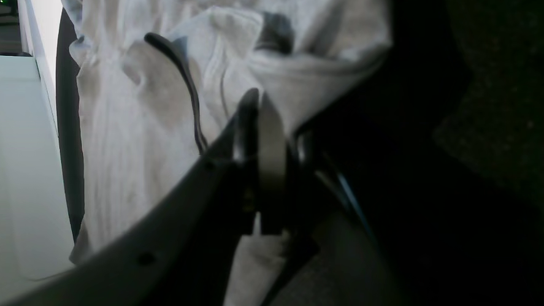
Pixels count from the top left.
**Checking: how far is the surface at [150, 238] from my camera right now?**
63 mm

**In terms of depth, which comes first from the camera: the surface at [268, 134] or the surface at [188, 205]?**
the surface at [188, 205]

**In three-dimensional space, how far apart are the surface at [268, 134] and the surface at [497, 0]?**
62 mm

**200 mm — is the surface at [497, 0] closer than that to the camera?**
yes

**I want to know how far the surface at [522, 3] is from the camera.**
67 mm

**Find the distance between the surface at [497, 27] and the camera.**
71 mm

